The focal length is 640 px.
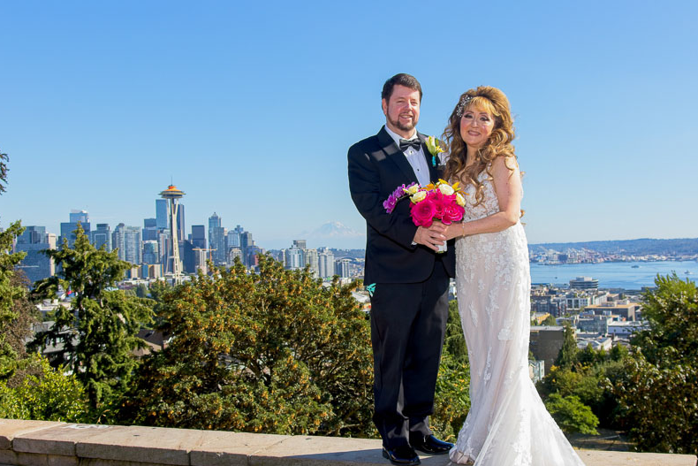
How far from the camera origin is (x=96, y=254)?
70.9ft

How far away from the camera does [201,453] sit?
12.1 ft

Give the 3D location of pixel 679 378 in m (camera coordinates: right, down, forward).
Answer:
(5.93, 2.61, 11.18)

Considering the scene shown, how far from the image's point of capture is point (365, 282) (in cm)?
353

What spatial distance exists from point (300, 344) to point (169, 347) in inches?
117

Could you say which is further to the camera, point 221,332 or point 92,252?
point 92,252

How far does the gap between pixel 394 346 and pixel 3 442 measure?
107 inches

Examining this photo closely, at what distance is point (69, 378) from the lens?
1981 cm

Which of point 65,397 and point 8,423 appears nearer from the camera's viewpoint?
point 8,423

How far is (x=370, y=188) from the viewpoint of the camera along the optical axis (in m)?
3.48

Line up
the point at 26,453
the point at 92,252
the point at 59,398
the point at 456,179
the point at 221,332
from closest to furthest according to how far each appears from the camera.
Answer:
the point at 456,179 → the point at 26,453 → the point at 221,332 → the point at 59,398 → the point at 92,252

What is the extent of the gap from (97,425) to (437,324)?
2.65 meters

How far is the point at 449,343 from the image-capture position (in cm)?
2963

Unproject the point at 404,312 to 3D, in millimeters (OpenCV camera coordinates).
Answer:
(299, 430, 3421)

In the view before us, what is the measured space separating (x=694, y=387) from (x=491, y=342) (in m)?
9.79

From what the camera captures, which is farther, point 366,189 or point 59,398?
point 59,398

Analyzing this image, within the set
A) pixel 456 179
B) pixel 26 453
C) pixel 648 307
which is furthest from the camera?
pixel 648 307

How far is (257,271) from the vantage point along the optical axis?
17031mm

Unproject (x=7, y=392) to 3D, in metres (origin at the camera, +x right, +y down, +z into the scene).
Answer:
(-6.42, 3.00, 12.23)

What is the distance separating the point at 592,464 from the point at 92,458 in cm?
294

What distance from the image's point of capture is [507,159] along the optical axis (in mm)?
3255

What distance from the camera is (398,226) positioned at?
3.30 m

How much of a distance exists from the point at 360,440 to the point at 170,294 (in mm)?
11930
